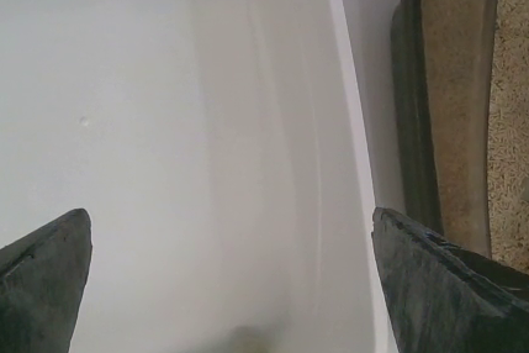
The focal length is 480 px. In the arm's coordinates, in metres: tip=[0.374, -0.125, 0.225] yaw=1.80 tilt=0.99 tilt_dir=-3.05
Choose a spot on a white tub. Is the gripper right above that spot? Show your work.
White tub: pixel (112, 41)
Going straight down, the gripper lands at: (176, 216)
Error right in the picture ≈ -0.049 m
Error up in the picture ≈ 0.126 m
Picture right, in the arm's axes = (cos(yaw), sin(yaw)) = (cos(1.80), sin(1.80)) = (-0.227, 0.974)
Picture up, in the arm's axes = (-sin(yaw), cos(yaw)) = (-0.974, -0.227)
Move = error right · picture right + error up · picture up = -0.049 · (-0.227, 0.974) + 0.126 · (-0.974, -0.227) = (-0.112, -0.076) m
Target = tip + move = (0.374, -0.125) + (-0.112, -0.076) = (0.262, -0.201) m
Length of the move = √((-0.112)² + (-0.076)²) = 0.135 m
Lined up (within 0.02 m)? 0.135 ≥ 0.02, so no
